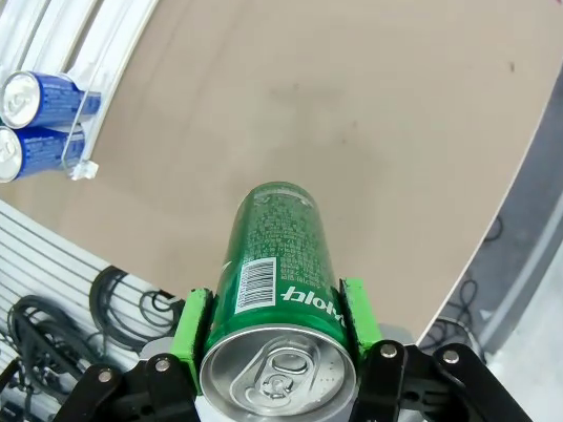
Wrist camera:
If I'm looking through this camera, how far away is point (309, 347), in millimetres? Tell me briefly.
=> 109 mm.
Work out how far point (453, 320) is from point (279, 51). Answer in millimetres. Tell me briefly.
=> I get 1397 mm.
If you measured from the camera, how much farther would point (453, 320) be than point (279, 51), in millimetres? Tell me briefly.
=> 1026 mm more distance.
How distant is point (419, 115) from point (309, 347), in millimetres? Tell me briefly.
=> About 374 mm.
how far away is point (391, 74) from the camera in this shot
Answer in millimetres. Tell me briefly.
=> I'd say 404 mm.
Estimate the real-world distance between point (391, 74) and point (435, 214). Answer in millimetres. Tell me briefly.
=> Around 177 mm.
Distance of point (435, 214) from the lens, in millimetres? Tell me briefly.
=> I'd estimate 442 mm.
